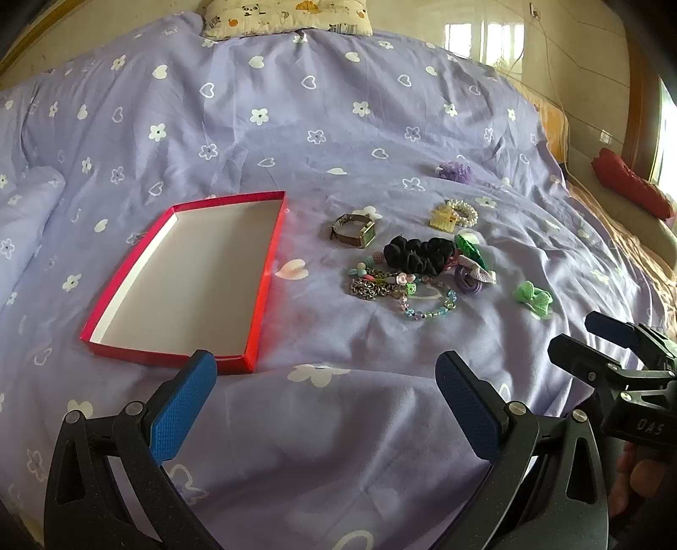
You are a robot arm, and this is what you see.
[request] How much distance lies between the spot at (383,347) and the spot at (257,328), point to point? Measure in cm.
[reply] They're about 10.6 cm apart.
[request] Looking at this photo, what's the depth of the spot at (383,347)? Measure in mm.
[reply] Close to 205 mm.
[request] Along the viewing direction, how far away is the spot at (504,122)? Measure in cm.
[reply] I'd estimate 53.5 cm.
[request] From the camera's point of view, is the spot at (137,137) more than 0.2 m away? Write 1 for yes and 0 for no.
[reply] 1
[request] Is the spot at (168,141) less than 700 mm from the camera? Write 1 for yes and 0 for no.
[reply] 1
